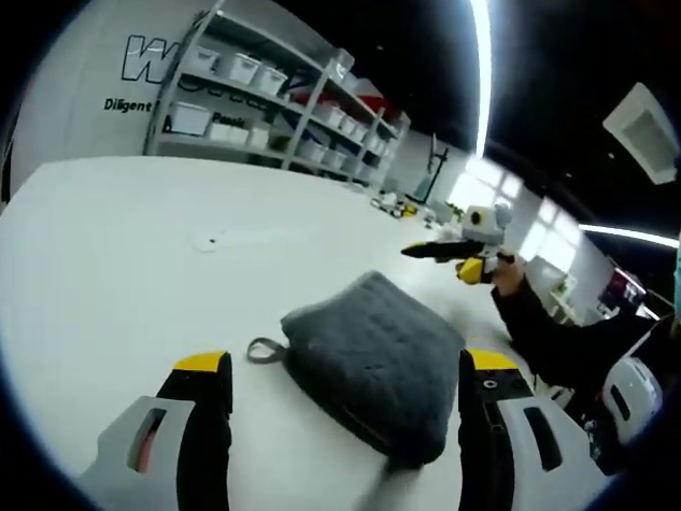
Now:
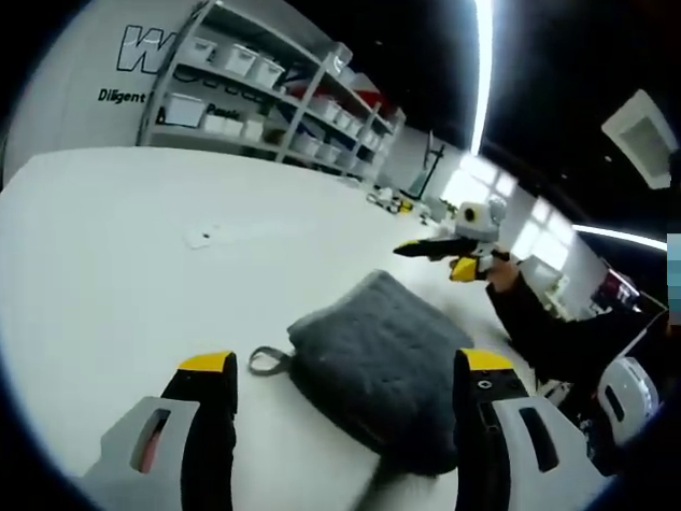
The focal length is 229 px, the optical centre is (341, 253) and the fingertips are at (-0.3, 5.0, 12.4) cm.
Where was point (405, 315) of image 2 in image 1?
[393, 311]
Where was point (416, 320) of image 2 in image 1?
[405, 315]
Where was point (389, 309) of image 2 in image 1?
[379, 305]
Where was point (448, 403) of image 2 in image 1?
[431, 394]
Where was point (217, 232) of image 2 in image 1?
[221, 238]
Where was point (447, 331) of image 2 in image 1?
[434, 327]
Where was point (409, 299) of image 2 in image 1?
[399, 297]
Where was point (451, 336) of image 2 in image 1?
[438, 331]
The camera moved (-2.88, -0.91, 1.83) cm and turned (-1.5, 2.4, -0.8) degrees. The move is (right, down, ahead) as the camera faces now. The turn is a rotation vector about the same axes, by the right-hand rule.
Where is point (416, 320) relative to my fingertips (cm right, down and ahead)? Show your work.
Match in image 1: (405, 315)
Lens distortion: too large to triangulate
Depth by eye: about 22.5 cm
Right of the camera: about 7.9 cm
Down from the camera: about 7.0 cm
Offset = (right, down, depth) - fingertips = (7.9, 7.0, 22.5) - (-0.3, 5.0, 12.4) = (8.2, 2.0, 10.1) cm
Would the fingertips close on that exact spot? no
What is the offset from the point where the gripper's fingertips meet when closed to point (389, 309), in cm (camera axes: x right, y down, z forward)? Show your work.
Match in image 1: (379, 305)
Lens distortion: too large to triangulate
Depth by eye: about 22.2 cm
Right of the camera: about 4.8 cm
Down from the camera: about 5.6 cm
Offset = (right, down, depth) - fingertips = (4.8, 5.6, 22.2) - (-0.3, 5.0, 12.4) = (5.1, 0.6, 9.8) cm
Would the fingertips close on that exact spot? no
